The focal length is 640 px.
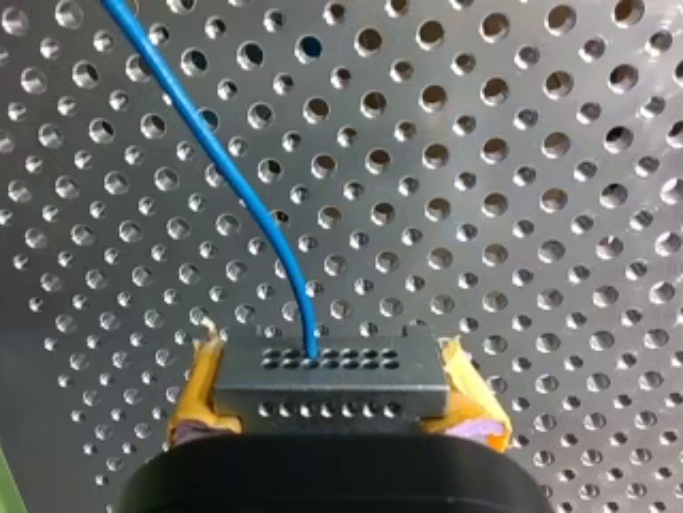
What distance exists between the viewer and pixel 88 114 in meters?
0.232

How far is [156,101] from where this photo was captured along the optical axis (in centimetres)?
22.8

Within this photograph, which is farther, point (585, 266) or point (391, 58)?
point (585, 266)

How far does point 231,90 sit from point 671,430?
225 mm

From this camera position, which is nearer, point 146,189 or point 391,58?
point 391,58

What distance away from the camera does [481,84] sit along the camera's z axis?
21.8 centimetres

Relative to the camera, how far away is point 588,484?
0.289 m

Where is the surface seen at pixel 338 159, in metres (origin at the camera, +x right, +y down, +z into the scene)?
(-0.001, -0.035, 0.232)

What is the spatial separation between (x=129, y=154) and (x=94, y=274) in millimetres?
57

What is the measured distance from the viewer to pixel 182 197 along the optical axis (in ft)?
0.800

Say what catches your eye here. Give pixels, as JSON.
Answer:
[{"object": "thin blue cable", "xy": [225, 161]}]

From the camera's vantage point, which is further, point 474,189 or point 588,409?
point 588,409

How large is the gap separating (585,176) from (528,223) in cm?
2.5

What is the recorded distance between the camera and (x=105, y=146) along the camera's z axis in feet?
0.778

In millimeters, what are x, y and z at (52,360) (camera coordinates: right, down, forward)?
(-130, 46, 284)

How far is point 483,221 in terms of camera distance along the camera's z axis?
0.784 ft

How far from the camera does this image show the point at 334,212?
24.8 cm

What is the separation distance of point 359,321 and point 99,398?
12.9cm
